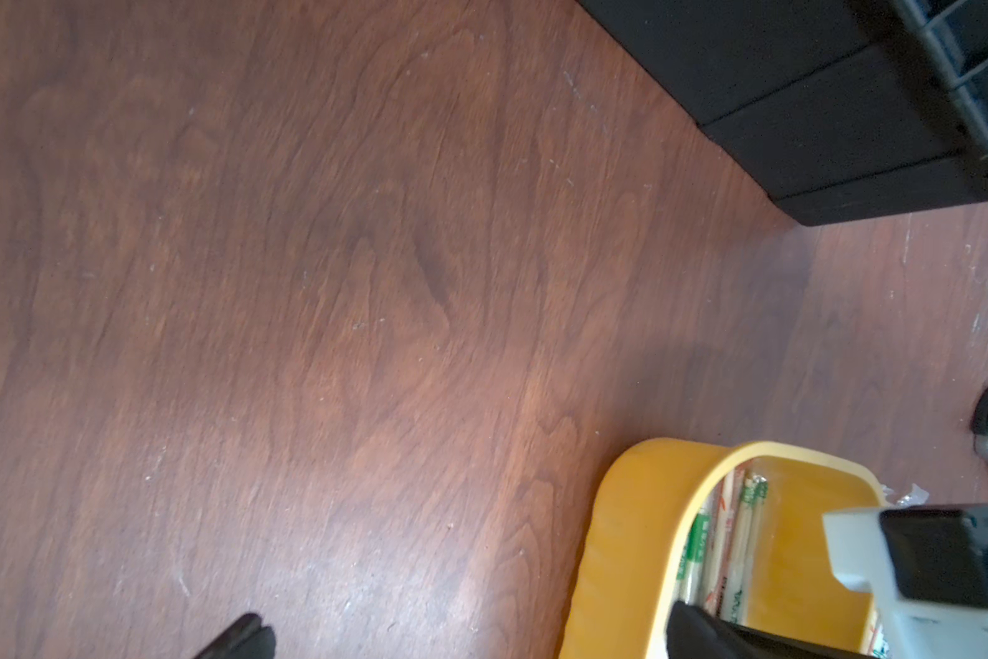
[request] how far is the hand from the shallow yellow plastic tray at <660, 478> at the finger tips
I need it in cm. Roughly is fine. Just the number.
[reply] 14
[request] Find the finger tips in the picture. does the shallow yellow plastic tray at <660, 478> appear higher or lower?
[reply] higher
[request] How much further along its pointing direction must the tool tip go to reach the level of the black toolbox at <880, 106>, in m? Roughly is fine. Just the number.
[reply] 0.14
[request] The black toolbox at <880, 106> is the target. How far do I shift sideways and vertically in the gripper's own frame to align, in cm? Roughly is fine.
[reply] right by 16, up by 10
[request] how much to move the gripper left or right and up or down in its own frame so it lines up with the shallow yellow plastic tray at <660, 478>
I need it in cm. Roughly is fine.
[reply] right by 9, down by 4
